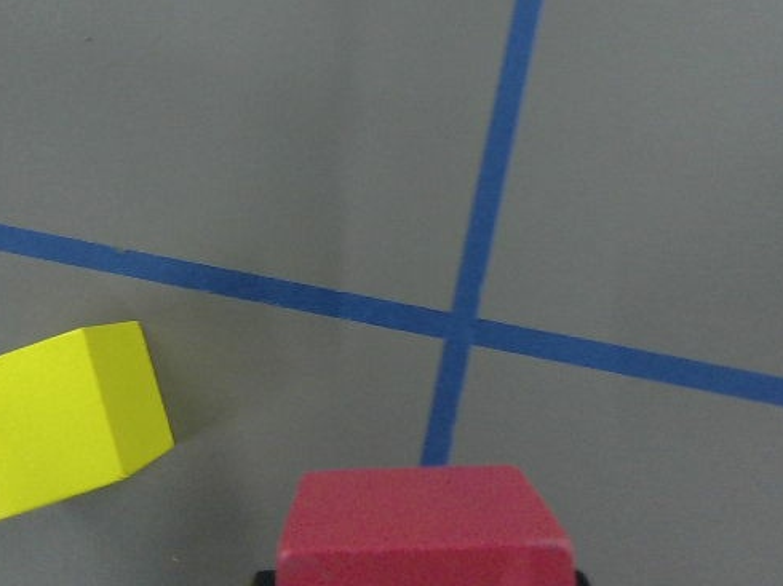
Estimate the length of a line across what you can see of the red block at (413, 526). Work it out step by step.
Real size ≈ 5.0 cm
Endpoints: (285, 526), (560, 526)
Size in pixels = 560 − 285 = 275 px
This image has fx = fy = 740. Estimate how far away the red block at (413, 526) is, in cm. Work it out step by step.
Distance from the camera = focal length × real size / size in pixels = 740 × 5.0 / 275 = 13.5 cm
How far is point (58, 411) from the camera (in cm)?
22.7
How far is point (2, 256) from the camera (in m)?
0.279
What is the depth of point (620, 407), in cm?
26.1
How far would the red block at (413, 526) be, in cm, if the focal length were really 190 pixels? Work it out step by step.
Distance from the camera = focal length × real size / size in pixels = 190 × 5.0 / 275 = 3.5 cm
